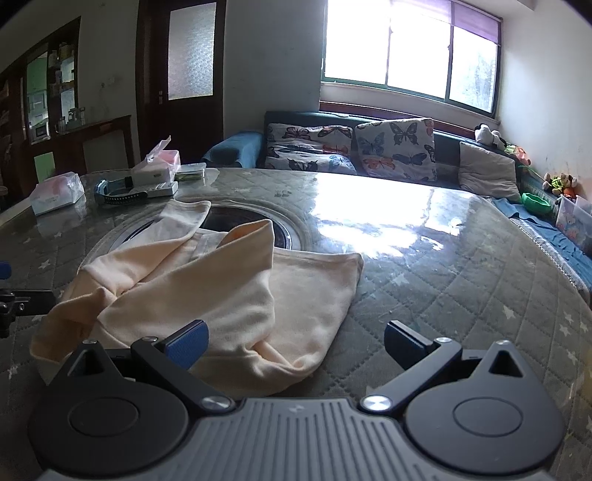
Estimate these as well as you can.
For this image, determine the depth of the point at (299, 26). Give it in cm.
The point at (299, 26) sits about 158.7 centimeters away.
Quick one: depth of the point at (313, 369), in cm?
It's roughly 18.2 centimeters from the lens.
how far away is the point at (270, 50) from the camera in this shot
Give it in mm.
Roughly 1709 millimeters from the viewpoint.
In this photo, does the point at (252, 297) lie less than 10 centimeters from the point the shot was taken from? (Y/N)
N
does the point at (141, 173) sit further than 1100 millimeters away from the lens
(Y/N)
N
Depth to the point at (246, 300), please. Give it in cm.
The depth is 21.7 centimeters.
